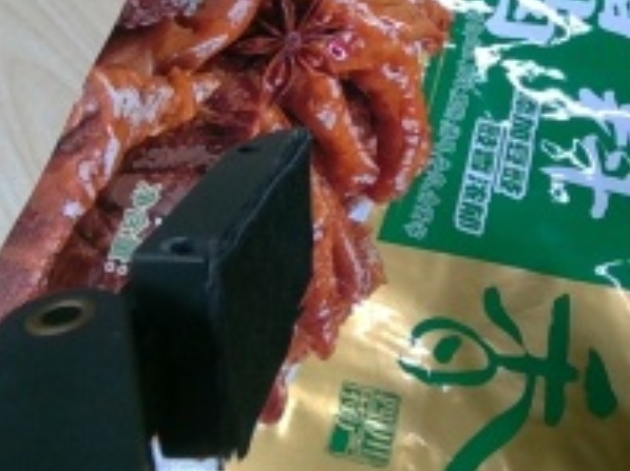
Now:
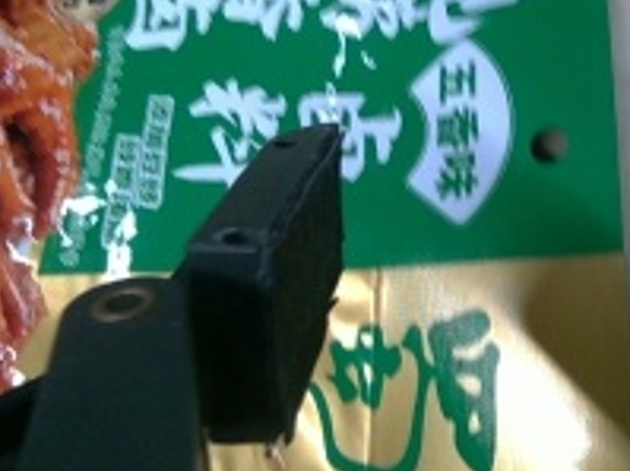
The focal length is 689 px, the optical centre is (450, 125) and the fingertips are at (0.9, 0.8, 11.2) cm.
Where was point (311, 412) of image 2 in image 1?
out of view
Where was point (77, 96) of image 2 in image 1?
[427, 69]
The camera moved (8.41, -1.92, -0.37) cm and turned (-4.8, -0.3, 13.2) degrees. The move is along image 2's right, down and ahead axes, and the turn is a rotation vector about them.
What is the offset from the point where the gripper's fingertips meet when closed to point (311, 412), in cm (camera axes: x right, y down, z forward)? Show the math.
Match in image 1: out of view, so can't triangulate
Depth ≈ 13.6 cm
Right of the camera = (x − centre x) × depth / focal length = (311 − 450) × 13.6 / 689 = -2.7 cm
Down from the camera = (y − centre y) × depth / focal length = (412 − 125) × 13.6 / 689 = 5.7 cm
Offset = (right, down, depth) − fingertips = (-2.7, 5.7, 13.6) − (0.9, 0.8, 11.2) = (-3.6, 4.9, 2.4) cm
Between the fingers? no
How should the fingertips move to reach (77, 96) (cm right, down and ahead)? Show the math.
Match in image 1: (427, 69)
Lens distortion: small
With the camera's turn undone = (427, 69) rotated by (4.8, 0.3, -13.2) degrees = (411, 17)
Shift in x = 411 − 77 = 334 px
Pixels from centre = 411 − 450 = -39 px
Depth = (focal length × move right − pixels from centre × move ahead) / shift = (689 × 8.41 − (-39) × (-0.37)) / 334 = (5794.49 − 14.43) / 334 = 5780.06 / 334 = 17.3 cm
Right of the camera = (x − centre x) × depth / focal length = (77 − 450) × 17.3 / 689 = -9.4 cm
Down from the camera = (y − centre y) × depth / focal length = (96 − 125) × 17.3 / 689 = -0.7 cm
Offset = (right, down, depth) − fingertips = (-9.4, -0.7, 17.3) − (0.9, 0.8, 11.2) = (-10.3, -1.5, 6.1) cm
Between the fingers? no
